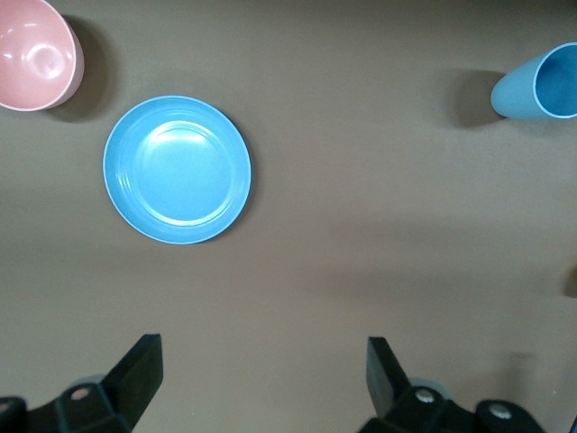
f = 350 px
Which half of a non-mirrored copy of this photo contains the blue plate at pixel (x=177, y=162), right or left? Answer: left
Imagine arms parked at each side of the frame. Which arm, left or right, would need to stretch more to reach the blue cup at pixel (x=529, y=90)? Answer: left
